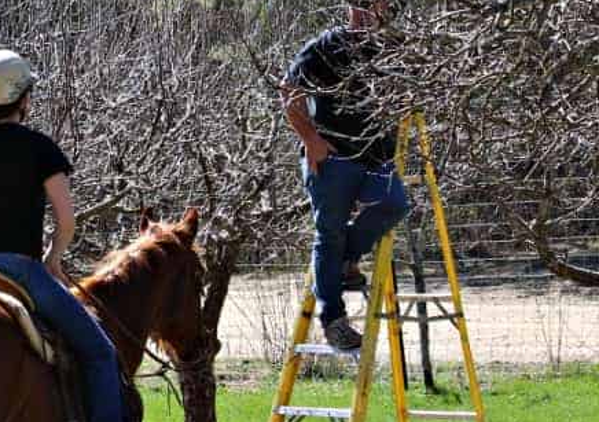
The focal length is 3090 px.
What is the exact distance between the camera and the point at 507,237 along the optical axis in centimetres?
3724

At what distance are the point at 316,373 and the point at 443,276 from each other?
359 inches

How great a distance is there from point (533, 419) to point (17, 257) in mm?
16660

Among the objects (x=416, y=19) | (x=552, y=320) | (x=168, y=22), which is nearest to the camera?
(x=416, y=19)

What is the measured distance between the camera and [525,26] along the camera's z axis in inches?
478

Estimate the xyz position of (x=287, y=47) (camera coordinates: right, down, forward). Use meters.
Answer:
(-0.10, -1.37, 25.98)

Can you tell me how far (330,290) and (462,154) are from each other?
111 centimetres

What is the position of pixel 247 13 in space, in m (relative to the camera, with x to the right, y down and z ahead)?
(-0.46, -1.78, 27.85)

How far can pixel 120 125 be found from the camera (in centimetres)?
2262

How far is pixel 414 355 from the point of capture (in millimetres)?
38845

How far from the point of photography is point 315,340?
3912 centimetres

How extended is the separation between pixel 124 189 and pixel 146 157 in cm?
151

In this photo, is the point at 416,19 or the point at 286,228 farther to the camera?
the point at 286,228

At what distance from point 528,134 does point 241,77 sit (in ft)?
43.8

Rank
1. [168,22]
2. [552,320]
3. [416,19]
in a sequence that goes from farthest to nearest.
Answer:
1. [552,320]
2. [168,22]
3. [416,19]

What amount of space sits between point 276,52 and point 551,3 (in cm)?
1310

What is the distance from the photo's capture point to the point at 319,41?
16632 mm

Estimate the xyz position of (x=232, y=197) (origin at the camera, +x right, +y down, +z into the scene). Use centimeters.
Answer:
(-53, -11, 2454)

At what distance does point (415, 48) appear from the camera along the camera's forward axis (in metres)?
13.3

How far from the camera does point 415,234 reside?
110 feet

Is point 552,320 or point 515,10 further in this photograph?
point 552,320

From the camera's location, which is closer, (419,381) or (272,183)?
(272,183)

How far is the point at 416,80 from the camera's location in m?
12.6
